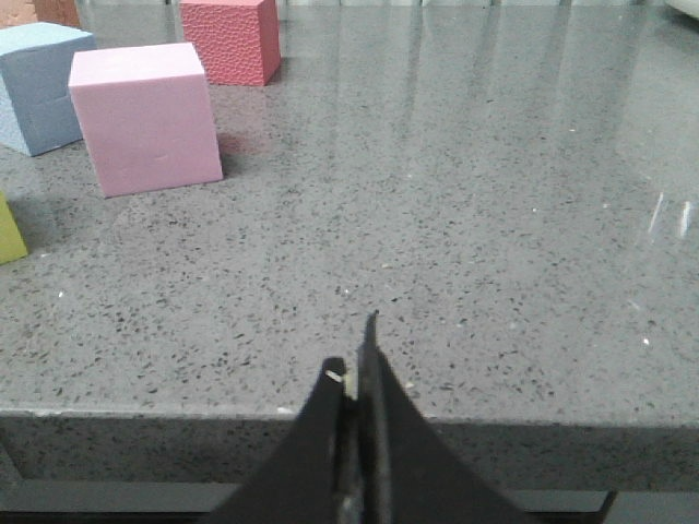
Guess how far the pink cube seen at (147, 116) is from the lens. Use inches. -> 10.6 inches
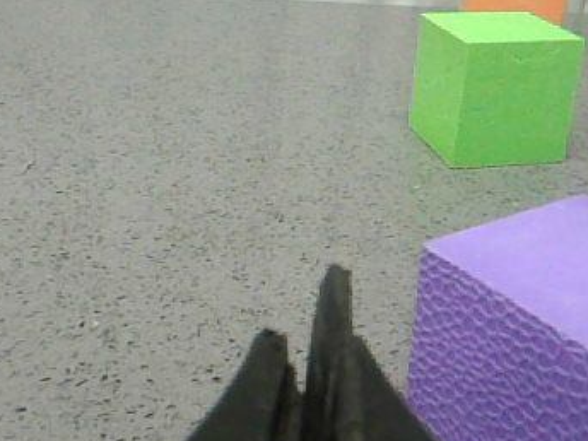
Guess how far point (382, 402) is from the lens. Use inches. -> 3.8 inches
